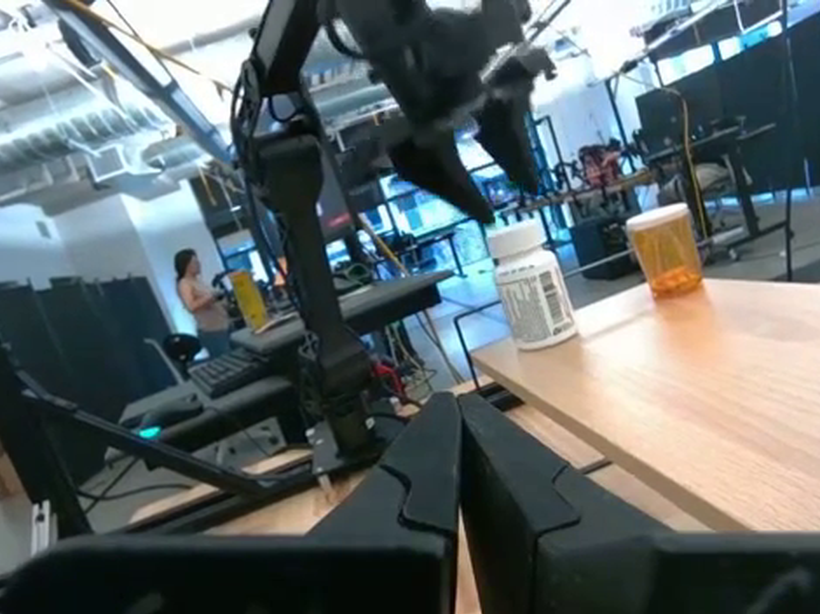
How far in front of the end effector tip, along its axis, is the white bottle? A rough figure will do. About 31 cm
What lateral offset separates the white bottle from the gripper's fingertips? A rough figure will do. Right 8 cm
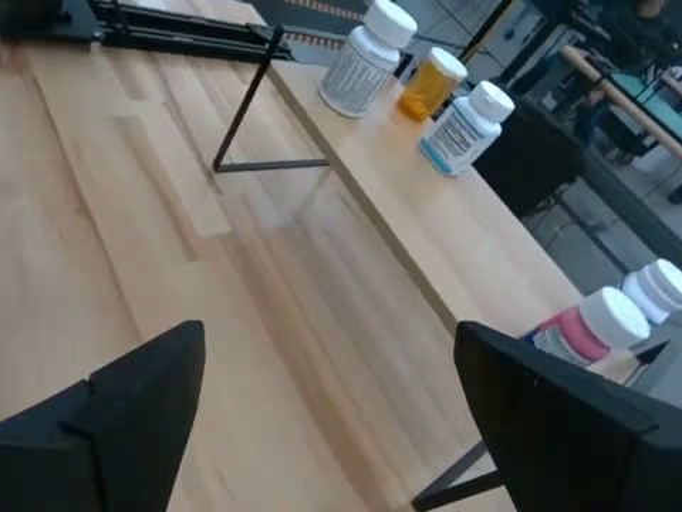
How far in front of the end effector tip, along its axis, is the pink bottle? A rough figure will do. About 16 cm
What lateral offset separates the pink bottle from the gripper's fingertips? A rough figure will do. Right 18 cm
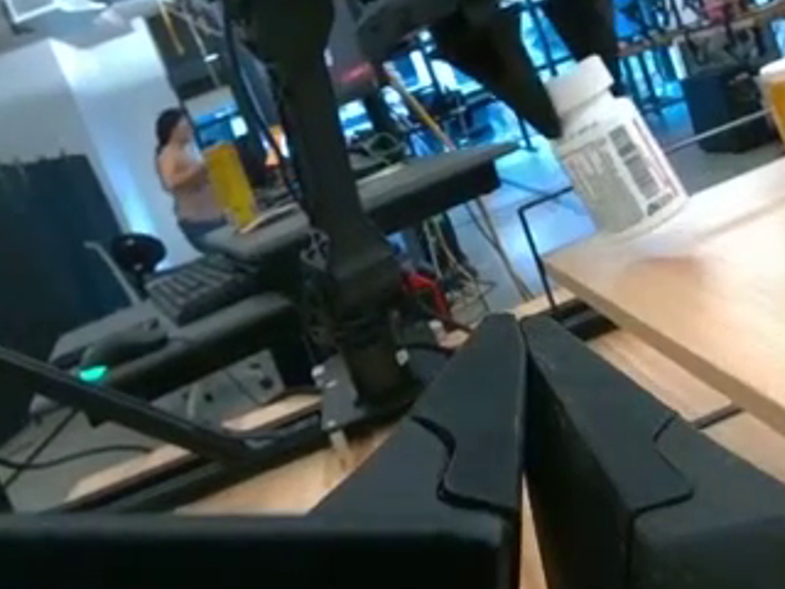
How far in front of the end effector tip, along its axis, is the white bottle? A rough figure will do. About 30 cm
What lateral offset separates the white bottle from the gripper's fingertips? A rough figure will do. Right 8 cm
